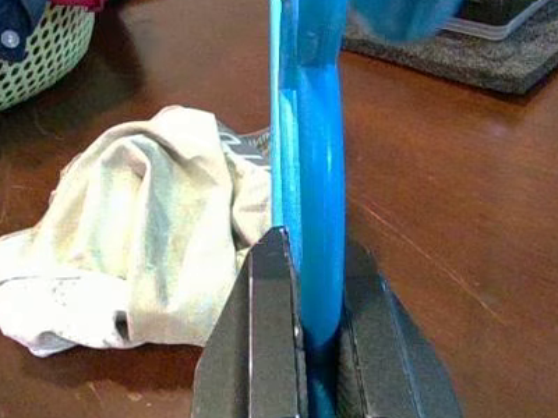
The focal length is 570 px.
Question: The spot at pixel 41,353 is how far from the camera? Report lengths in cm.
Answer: 26.2 centimetres

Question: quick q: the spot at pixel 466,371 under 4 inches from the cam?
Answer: No

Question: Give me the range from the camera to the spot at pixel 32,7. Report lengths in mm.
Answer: 382 millimetres

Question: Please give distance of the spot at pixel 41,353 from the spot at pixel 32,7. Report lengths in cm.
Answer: 25.0 centimetres

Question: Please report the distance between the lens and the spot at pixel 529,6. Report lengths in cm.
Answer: 43.3 centimetres

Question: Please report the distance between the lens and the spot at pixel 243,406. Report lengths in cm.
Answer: 6.9 centimetres

